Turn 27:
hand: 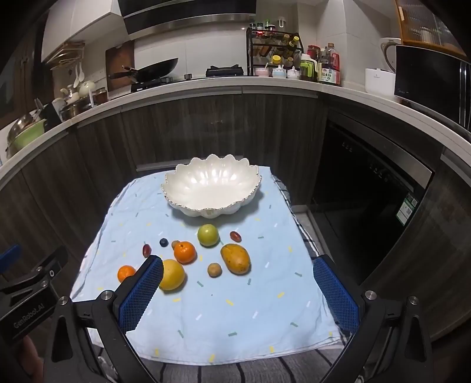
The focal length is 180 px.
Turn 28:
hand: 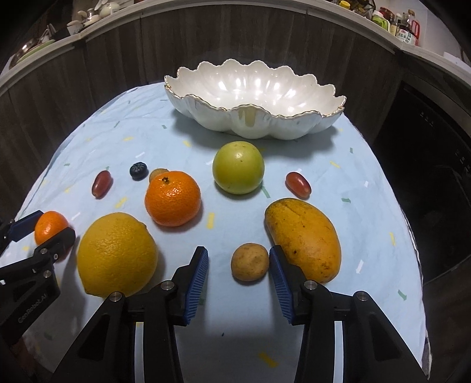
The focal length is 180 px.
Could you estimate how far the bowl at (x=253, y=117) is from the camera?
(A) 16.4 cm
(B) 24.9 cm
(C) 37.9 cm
A
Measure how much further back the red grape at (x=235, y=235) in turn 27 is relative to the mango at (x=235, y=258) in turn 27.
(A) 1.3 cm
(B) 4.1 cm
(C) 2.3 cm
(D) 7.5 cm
D
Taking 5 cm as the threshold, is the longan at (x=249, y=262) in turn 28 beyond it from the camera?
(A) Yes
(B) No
A
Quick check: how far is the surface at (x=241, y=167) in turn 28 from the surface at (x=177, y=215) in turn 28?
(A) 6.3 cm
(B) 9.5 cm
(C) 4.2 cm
A
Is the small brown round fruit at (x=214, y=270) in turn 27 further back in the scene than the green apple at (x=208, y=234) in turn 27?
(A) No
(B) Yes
A
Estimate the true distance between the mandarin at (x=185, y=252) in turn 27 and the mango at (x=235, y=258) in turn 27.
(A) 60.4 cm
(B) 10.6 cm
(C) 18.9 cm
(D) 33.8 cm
B
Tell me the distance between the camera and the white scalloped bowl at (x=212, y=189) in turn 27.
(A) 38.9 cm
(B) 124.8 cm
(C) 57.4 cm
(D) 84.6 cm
C
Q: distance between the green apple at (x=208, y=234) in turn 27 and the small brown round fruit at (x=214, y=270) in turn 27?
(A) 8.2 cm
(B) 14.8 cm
A
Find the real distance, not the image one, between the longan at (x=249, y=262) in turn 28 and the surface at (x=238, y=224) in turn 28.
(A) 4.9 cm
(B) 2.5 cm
A
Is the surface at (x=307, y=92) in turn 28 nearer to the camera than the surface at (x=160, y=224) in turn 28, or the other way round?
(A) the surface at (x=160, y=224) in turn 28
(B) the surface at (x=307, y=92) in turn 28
A
